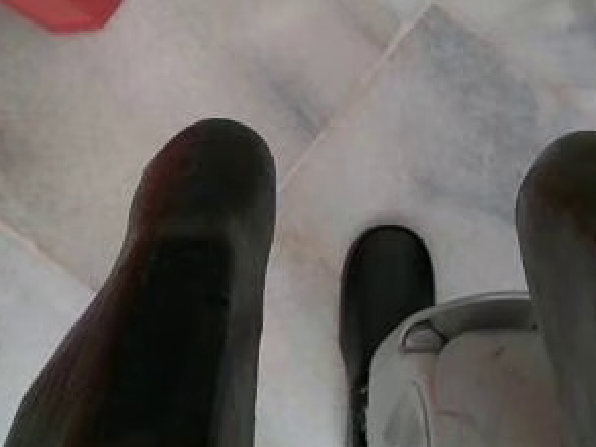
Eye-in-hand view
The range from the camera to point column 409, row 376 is 0.307 m.
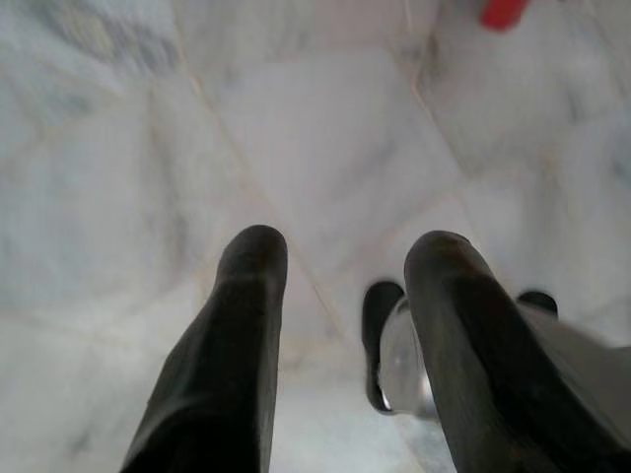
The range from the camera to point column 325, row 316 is 0.616 m.
